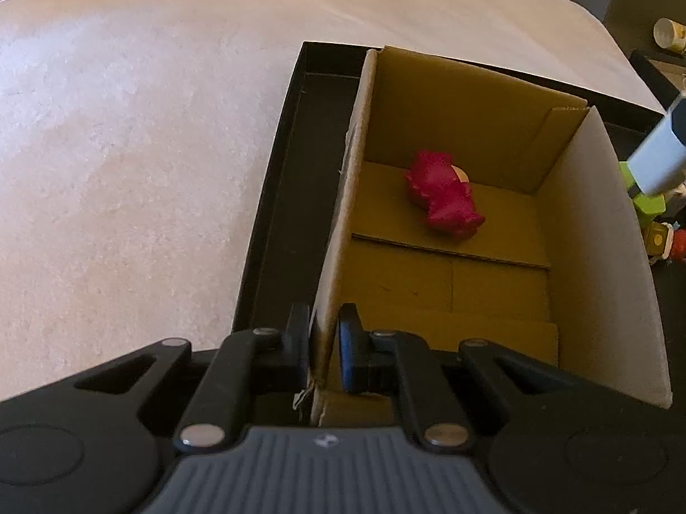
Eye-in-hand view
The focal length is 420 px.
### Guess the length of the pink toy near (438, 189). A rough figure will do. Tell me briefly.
It's 6 cm long.

